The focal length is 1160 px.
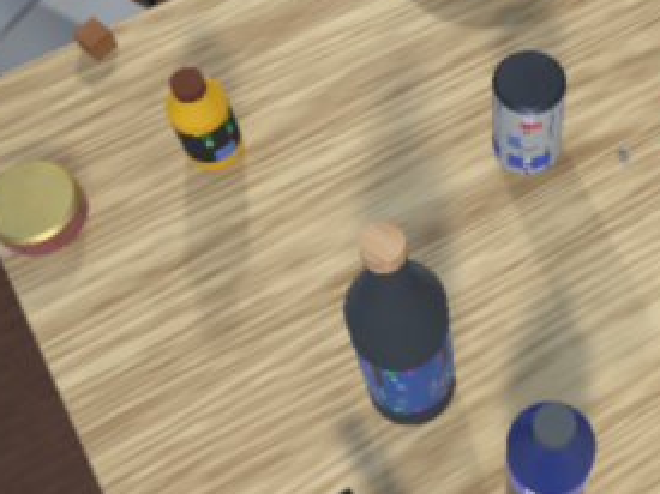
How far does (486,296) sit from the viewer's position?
104.9cm

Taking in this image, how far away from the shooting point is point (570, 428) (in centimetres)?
80.1

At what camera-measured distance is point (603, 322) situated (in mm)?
1024

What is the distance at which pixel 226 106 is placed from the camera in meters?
1.075

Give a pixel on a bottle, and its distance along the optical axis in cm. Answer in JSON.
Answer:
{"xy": [202, 118], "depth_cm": 106.0}
